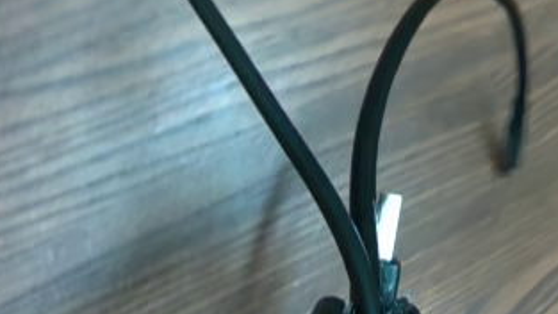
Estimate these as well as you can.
**Question:** How far is the surface at (539, 284) from me, looking through this camera? I need it in centimetres. Digits only.
**Answer:** 25.6

**Question:** Can you tell how far the surface at (200, 261) is from the camera? I need it in centimetres. Digits only.
**Answer:** 23.7

**Question:** What's the camera depth reading for the surface at (500, 9)? I need it in centimetres. Digits only.
**Answer:** 26.9

**Question:** Any idea how far the surface at (435, 293) is from the surface at (539, 284)? I need it in centimetres. Digits only.
**Answer:** 5.3

